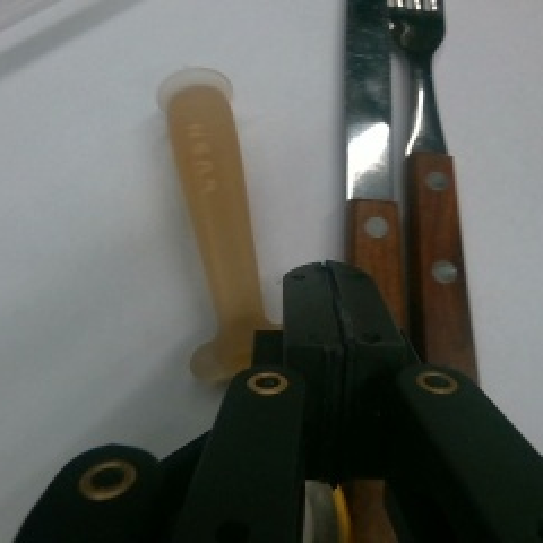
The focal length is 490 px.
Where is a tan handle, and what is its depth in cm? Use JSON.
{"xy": [440, 313], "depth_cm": 12.0}
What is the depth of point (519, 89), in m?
0.162
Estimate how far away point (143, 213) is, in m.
0.136
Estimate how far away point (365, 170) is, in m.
0.139
